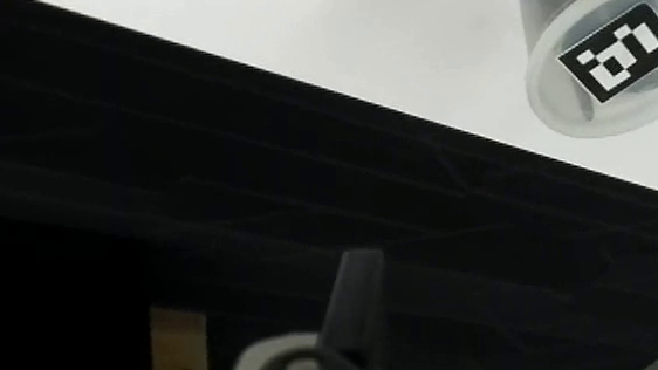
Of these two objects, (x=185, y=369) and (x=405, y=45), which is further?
(x=185, y=369)

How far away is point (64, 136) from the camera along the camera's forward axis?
5.412 ft

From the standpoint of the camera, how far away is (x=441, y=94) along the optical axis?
1.891 ft

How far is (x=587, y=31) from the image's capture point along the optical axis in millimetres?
445

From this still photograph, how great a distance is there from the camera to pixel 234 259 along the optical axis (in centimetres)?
204.2

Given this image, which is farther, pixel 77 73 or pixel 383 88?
pixel 77 73

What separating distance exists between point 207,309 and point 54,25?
0.95 m

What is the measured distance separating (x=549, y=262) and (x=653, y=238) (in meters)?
0.29

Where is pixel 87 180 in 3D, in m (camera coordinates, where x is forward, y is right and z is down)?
(1.753, -0.460, -0.009)

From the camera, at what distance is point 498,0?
1.687 ft

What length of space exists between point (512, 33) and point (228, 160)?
1.26 m

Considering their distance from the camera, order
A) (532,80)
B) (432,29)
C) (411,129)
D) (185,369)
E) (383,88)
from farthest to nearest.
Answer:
1. (185,369)
2. (411,129)
3. (383,88)
4. (432,29)
5. (532,80)

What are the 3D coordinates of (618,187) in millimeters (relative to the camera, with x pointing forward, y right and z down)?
(2004, 700, 8)

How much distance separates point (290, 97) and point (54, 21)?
423 mm

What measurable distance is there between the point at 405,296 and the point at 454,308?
0.561 feet

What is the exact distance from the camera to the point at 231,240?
1981 millimetres

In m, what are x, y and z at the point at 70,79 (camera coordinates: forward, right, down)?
(1.544, -0.433, -0.182)

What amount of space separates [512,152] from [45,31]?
0.95m

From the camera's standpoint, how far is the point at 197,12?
500 millimetres

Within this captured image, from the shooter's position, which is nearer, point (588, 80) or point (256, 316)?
point (588, 80)

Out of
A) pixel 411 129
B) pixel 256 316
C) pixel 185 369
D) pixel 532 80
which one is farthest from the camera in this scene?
pixel 256 316

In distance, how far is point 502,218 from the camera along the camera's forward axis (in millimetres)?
2039

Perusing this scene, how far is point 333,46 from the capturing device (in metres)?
0.53
